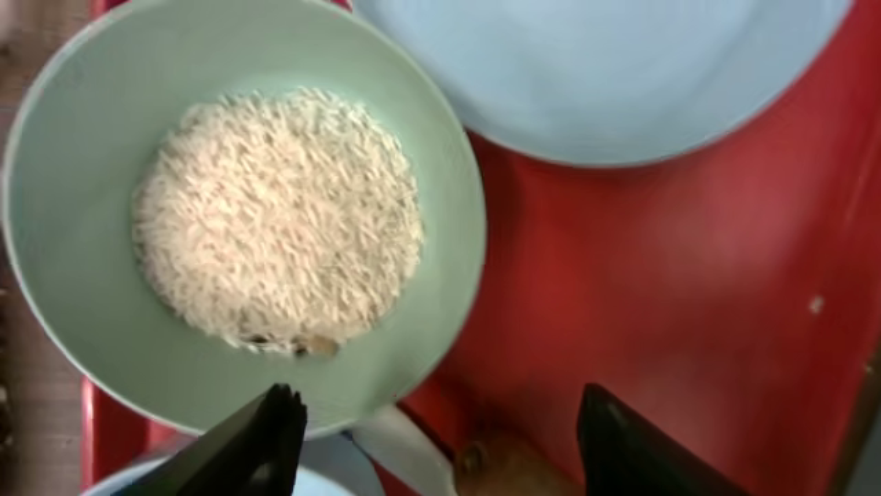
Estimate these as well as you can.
The alignment correction needed for the green bowl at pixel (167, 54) in the end effector's frame is 7.1 cm left and 6.7 cm up.
